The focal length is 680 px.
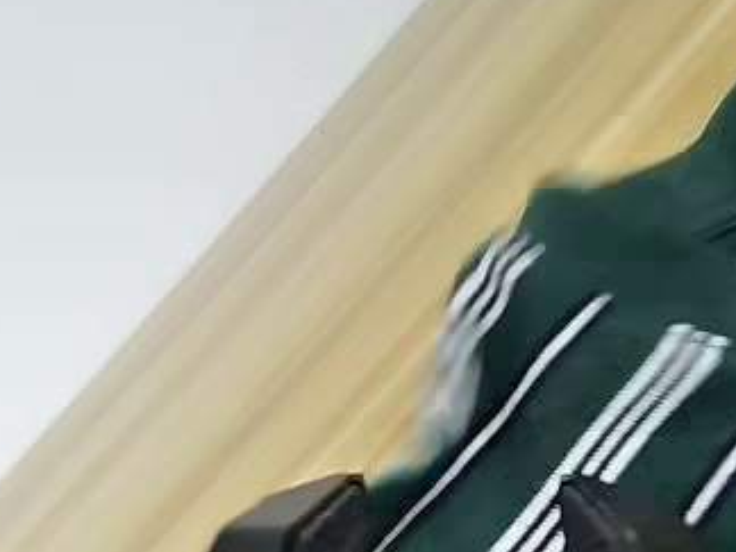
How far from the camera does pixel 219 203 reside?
0.534 m

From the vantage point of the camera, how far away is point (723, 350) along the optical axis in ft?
0.466

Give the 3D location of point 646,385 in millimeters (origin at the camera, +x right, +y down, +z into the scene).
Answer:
(62, 24, 146)

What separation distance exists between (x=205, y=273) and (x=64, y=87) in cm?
14.4

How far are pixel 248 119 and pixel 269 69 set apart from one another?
0.036 meters

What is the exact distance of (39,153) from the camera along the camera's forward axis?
48.6 cm

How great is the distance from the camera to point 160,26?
49.6 centimetres

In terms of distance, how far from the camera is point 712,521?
0.116m

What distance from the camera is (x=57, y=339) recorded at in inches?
20.32

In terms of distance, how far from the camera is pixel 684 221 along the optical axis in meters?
0.186

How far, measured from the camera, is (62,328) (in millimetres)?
515

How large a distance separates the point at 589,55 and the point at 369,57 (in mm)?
253

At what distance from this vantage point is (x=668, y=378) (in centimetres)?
14.4

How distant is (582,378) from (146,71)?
1.379 ft

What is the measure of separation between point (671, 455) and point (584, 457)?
0.060 feet

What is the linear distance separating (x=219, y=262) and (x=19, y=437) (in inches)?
7.65

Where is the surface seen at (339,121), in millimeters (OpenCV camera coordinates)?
(-19, -112, 553)

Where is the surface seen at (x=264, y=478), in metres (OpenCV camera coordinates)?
(-0.041, 0.080, 0.268)
